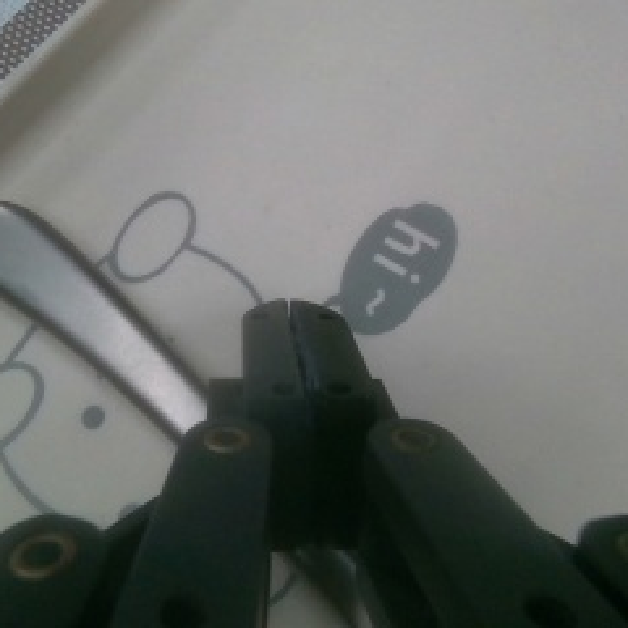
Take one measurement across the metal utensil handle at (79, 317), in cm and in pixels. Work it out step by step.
Actual span ≈ 1.4 cm
Endpoints: (62, 339), (106, 284)
Apparent span = √((106 − 62)² + (339 − 284)²) = 70 px
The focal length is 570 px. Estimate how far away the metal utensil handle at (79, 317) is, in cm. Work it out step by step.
Depth = focal length × actual span / apparent span = 570 × 1.4 / 70 = 11.4 cm
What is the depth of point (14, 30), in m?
0.136
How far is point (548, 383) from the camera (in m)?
0.112
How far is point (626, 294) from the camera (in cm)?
11.6
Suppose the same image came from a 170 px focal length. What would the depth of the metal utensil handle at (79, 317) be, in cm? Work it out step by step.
Depth = focal length × actual span / apparent span = 170 × 1.4 / 70 = 3.4 cm
